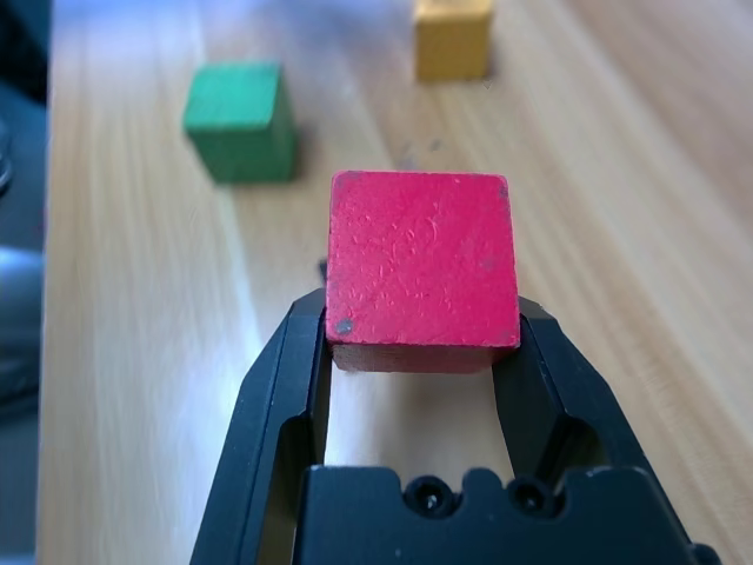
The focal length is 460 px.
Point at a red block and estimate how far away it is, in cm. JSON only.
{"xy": [421, 285], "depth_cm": 10.1}
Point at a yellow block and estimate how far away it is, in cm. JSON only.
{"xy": [453, 28], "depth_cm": 24.2}
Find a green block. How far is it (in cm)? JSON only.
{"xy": [239, 126], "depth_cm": 20.7}
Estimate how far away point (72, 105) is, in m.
0.28
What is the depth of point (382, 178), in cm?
11.1
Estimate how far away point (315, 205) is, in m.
0.23
